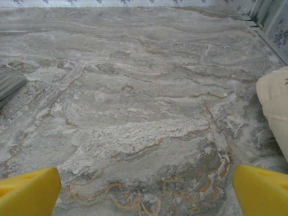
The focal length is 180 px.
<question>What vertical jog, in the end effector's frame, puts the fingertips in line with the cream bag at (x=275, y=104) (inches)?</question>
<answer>up 0.2 inches</answer>
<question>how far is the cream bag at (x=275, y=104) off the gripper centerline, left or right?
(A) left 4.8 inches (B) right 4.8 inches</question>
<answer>(B) right 4.8 inches</answer>
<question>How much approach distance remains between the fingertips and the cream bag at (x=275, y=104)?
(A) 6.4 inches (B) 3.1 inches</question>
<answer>(B) 3.1 inches</answer>
